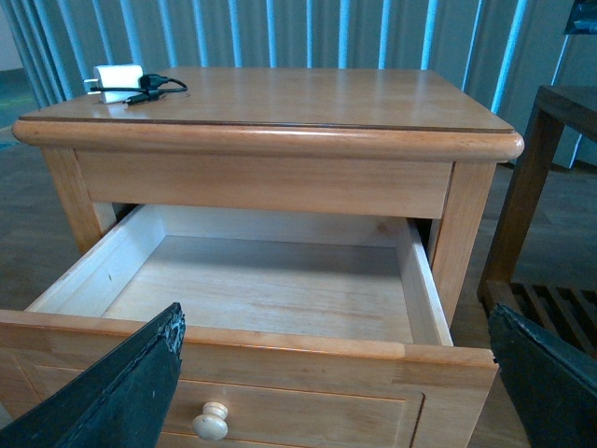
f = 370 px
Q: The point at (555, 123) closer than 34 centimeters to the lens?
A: No.
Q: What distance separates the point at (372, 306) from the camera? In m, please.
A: 0.418
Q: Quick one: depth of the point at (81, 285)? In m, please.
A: 0.369
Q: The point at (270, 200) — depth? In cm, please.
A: 37.7
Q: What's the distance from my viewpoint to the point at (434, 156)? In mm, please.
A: 326
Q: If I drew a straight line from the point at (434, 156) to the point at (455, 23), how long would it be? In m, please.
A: 1.377
